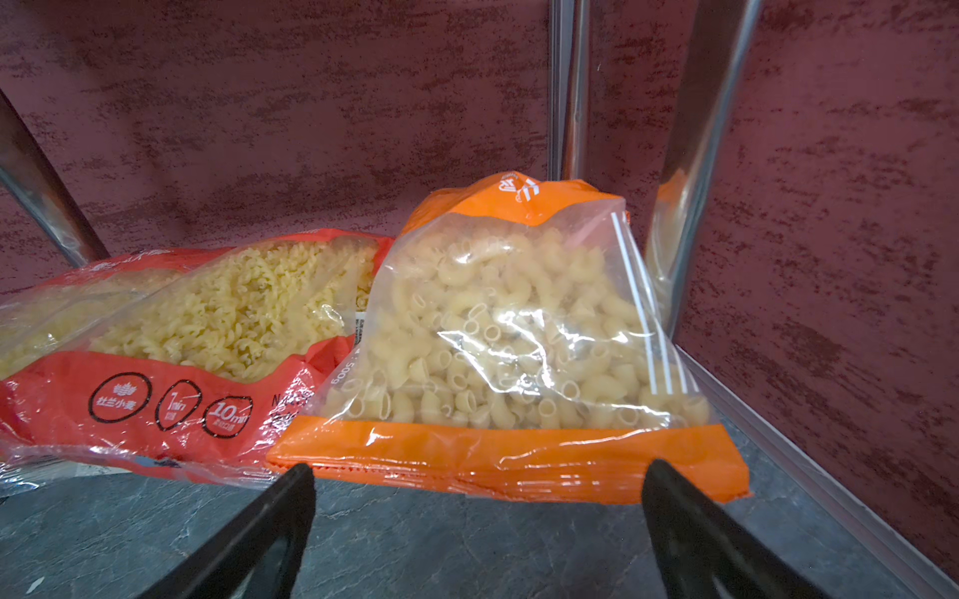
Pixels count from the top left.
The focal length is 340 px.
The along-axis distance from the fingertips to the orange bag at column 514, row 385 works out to 5.3 cm.
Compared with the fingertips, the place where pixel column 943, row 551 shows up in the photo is lower.
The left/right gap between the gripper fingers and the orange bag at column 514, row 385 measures 2.0 cm to the right.
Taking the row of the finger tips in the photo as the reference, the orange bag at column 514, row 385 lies above it.
